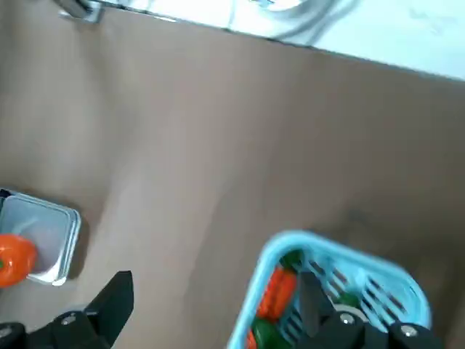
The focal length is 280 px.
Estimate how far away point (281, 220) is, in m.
0.494
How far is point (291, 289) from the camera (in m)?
0.450
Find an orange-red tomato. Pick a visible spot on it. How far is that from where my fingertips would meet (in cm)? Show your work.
Where the fingertips would meet: pixel (218, 274), depth: about 15.6 cm
Orange-red tomato: pixel (18, 252), depth: about 48.1 cm
Ahead = object depth - fingertip depth = 48.1 - 15.6 = 32.5 cm
Right of the fingertips: about -36.2 cm
Down from the fingertips: about 7.8 cm
Straight-line distance = sqrt(ahead^2 + right^2 + down^2) = sqrt(32.5^2 + (-36.2)^2 + 7.8^2) = 49.3 cm
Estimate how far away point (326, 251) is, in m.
0.343
